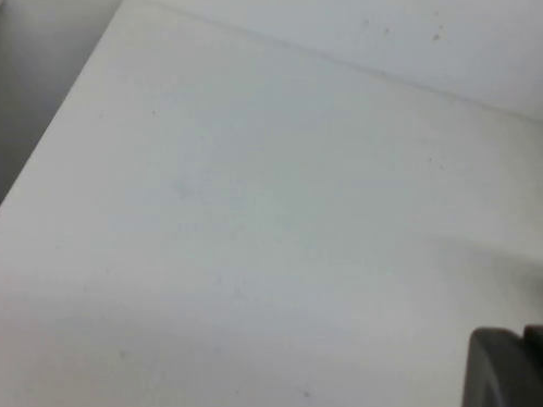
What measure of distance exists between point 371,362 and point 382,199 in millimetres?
139

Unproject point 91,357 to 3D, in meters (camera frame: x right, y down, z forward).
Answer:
(-0.074, 0.064, 0.272)

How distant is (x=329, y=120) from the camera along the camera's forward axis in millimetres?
487

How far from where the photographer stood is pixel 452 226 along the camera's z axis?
17.19 inches

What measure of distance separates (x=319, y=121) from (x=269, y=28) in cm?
11.5

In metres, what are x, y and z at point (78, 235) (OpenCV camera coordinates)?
(-0.094, 0.016, 0.319)

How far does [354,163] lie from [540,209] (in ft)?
0.492

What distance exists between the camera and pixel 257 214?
0.378 metres

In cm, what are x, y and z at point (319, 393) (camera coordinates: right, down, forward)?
(2.2, 8.6, 29.9)

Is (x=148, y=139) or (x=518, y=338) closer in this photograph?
(x=518, y=338)

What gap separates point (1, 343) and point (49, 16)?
0.352 m

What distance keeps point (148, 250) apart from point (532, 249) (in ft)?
0.872

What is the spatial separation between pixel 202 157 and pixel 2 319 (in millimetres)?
166

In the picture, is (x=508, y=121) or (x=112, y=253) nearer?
(x=112, y=253)

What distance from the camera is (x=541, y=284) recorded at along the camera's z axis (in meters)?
0.420

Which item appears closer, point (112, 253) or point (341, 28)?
point (112, 253)

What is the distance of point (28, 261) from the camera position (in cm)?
29.7

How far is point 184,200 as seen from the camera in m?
0.365

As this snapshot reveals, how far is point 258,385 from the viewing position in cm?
29.1

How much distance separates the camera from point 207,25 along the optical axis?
0.533 meters

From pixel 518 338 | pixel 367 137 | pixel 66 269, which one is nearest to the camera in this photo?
pixel 518 338

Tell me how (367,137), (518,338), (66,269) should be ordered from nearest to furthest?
(518,338) → (66,269) → (367,137)

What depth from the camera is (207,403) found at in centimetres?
27.5
